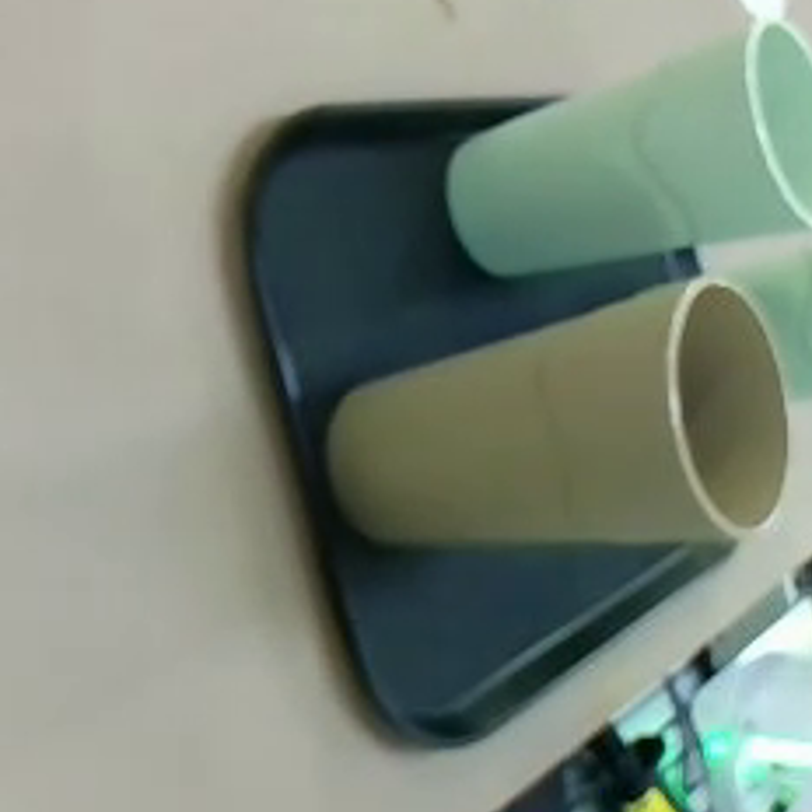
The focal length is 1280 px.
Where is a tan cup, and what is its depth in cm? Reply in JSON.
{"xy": [621, 425], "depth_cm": 38.8}
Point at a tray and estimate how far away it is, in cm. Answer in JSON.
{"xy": [365, 278], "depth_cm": 51.6}
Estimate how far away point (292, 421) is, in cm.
46.8
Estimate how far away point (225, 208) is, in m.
0.463
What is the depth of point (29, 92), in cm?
40.0
